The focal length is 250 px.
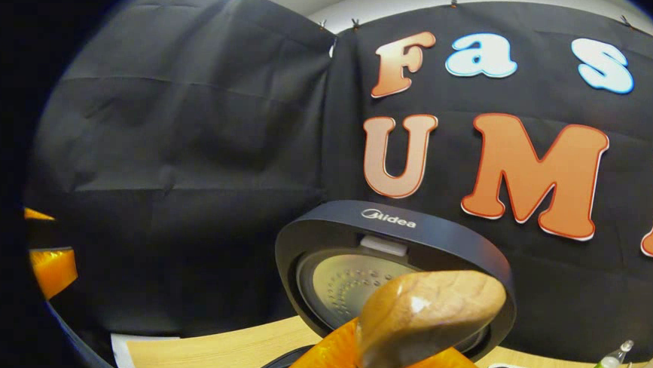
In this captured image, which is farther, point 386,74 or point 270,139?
point 270,139

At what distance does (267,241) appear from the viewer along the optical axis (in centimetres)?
100.6

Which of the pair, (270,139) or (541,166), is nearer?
(541,166)

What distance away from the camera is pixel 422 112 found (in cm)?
72.0

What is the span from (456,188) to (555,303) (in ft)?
1.57

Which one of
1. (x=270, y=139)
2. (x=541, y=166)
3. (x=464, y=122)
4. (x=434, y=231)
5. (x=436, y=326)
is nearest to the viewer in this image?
(x=436, y=326)

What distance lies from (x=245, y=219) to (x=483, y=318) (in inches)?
37.23

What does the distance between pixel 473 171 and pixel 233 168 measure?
84.4cm

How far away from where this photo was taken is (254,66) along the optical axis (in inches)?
36.19

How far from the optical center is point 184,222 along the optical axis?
0.78m

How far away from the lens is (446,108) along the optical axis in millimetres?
652

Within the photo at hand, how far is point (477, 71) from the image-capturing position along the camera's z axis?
0.57m

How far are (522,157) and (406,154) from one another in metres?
0.37

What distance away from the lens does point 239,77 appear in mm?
887

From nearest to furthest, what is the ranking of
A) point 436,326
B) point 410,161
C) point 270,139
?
point 436,326 → point 410,161 → point 270,139

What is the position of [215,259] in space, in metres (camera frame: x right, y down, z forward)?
(-0.493, 0.339, 0.907)

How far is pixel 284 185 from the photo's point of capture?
100.0cm

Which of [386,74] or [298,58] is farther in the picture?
[298,58]

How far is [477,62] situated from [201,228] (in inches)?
46.03

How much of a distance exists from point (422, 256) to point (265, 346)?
0.65m

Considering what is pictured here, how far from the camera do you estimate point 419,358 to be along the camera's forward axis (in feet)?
0.20

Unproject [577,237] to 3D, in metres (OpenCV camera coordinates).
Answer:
(0.588, 0.131, 0.321)

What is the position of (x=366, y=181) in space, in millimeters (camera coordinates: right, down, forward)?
(147, -12, 881)
